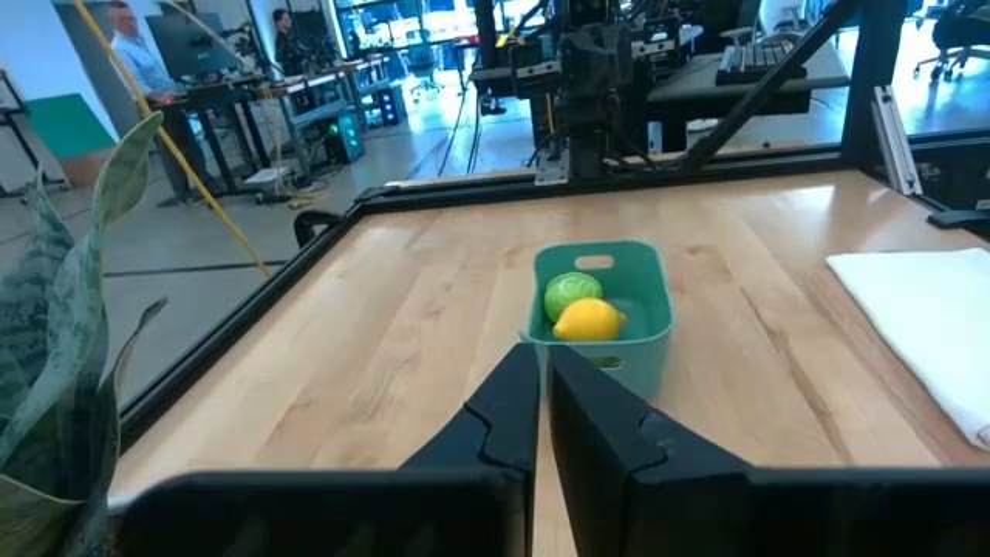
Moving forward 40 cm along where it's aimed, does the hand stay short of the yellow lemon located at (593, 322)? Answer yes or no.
no
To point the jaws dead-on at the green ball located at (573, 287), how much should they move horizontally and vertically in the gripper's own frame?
4.9 cm right, then 8.8 cm down
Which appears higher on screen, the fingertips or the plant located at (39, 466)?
the fingertips
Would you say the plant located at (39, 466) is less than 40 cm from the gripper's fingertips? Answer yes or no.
yes
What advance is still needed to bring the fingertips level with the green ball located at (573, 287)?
29.0 cm
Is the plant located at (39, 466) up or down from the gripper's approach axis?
down
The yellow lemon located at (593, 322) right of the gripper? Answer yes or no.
yes
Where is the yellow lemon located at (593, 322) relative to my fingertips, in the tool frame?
5.9 cm right, then 9.9 cm down, then 24.4 cm forward
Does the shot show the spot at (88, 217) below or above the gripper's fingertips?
above
